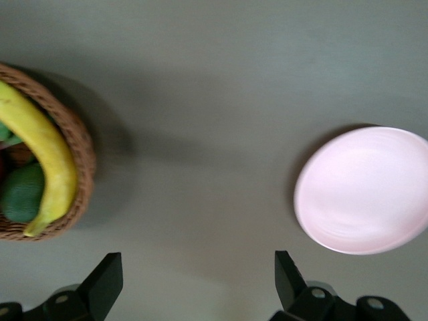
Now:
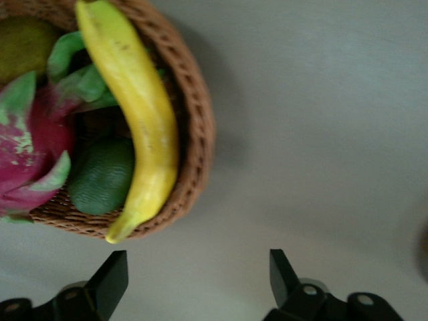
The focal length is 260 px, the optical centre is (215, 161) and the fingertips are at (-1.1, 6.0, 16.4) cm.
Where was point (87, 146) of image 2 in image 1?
[10, 172]
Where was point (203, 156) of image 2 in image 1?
[82, 164]
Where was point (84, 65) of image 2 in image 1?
out of view
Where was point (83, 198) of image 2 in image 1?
[9, 209]
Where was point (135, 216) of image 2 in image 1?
[47, 215]
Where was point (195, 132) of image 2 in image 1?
[72, 149]
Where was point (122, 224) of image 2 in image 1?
[37, 222]
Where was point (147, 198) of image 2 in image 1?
[53, 201]
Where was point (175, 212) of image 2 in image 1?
[78, 208]
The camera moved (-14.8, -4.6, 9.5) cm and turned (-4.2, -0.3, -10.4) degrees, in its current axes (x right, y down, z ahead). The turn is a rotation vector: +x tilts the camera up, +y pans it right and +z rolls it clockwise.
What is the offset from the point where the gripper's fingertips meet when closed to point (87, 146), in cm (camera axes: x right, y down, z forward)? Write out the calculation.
In image 1: (10, 172)
Lens distortion: small
Without the rotation = (10, 172) rotated by (4.2, 0.3, 10.4) degrees = (14, 116)
Shift in x = 14 − 87 = -73 px
Pixels from centre = 14 − 215 = -201 px
Depth = (focal length × move right − pixels from centre × move ahead) / shift = (260 × (-14.8) − (-201) × 9.5) / (-73) = (-3848 − (-1909.5)) / (-73) = -1938.5 / (-73) = 26.6 cm
Right of the camera = (x − centre x) × depth / focal length = (87 − 215) × 26.6 / 260 = -13.1 cm
Down from the camera = (y − centre y) × depth / focal length = (146 − 161) × 26.6 / 260 = -1.5 cm
From the fingertips = (right, down, depth) − fingertips = (-13.1, -1.5, 26.6) − (-1.1, 6.0, 16.4) = (-12.0, -7.5, 10.2) cm
Between the fingers? no
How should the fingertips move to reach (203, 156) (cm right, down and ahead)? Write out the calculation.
In image 1: (82, 164)
Lens distortion: small
Without the rotation = (82, 164) rotated by (4.2, 0.3, 10.4) degrees = (86, 121)
Shift in x = 86 − 203 = -117 px
Pixels from centre = 86 − 215 = -129 px
Depth = (focal length × move right − pixels from centre × move ahead) / shift = (260 × (-14.8) − (-129) × 9.5) / (-117) = (-3848 − (-1225.5)) / (-117) = -2622.5 / (-117) = 22.4 cm
Right of the camera = (x − centre x) × depth / focal length = (203 − 215) × 22.4 / 260 = -1.0 cm
Down from the camera = (y − centre y) × depth / focal length = (156 − 161) × 22.4 / 260 = -0.4 cm
From the fingertips = (right, down, depth) − fingertips = (-1.0, -0.4, 22.4) − (-1.1, 6.0, 16.4) = (0.1, -6.4, 6.0) cm
Between the fingers? no
